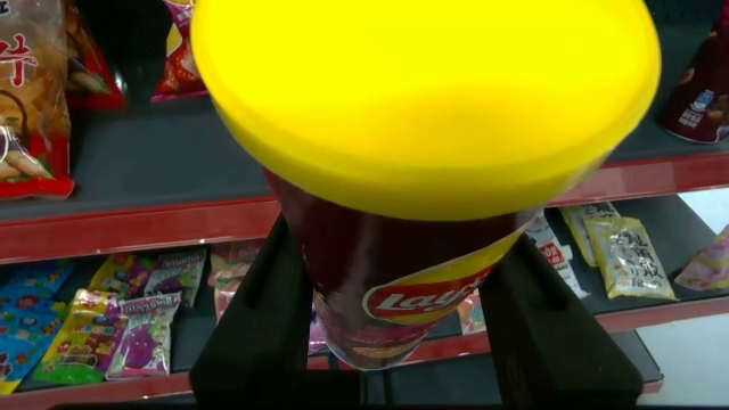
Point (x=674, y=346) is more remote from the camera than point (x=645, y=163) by 75.6cm.
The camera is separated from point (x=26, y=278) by 72.3cm.
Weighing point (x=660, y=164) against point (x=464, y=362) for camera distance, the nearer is point (x=660, y=164).
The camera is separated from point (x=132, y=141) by 39.3cm.
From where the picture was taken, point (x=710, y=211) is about 84.8cm away.
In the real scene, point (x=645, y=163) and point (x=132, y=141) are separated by 51.8cm, point to point.
